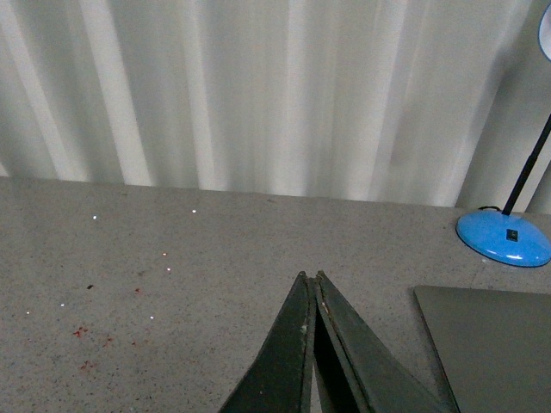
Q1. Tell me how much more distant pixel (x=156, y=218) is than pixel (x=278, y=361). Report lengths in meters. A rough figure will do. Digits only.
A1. 0.52

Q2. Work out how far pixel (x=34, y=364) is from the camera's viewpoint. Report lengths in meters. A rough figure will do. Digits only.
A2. 0.35

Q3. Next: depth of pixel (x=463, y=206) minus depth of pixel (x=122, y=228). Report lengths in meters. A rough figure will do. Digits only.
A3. 0.10

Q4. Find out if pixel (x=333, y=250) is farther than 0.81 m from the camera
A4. No

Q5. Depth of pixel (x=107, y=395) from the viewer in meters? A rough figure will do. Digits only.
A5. 0.33

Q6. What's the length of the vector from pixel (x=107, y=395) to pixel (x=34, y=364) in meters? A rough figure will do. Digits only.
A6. 0.09

